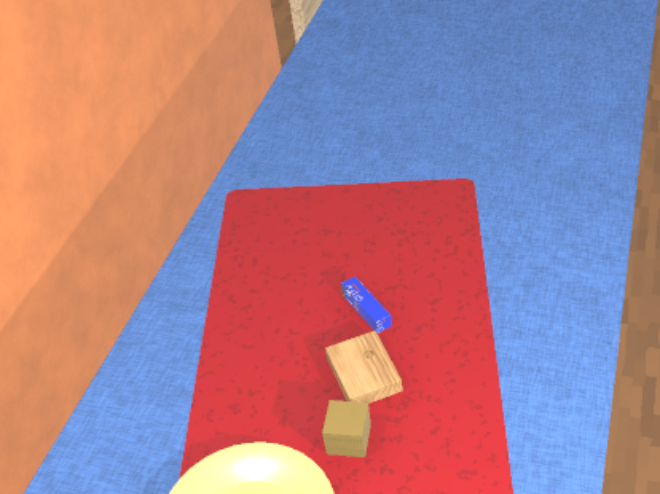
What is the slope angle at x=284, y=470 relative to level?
20°
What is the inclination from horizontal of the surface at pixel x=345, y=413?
0°
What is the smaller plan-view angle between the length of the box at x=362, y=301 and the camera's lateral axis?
59°
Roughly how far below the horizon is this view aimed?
44°
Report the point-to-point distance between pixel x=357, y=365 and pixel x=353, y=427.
9.3 cm
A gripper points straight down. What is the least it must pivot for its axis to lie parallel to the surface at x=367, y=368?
90°
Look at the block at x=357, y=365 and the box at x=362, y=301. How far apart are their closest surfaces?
1.1 cm
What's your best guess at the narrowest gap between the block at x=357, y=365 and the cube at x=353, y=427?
1.6 cm
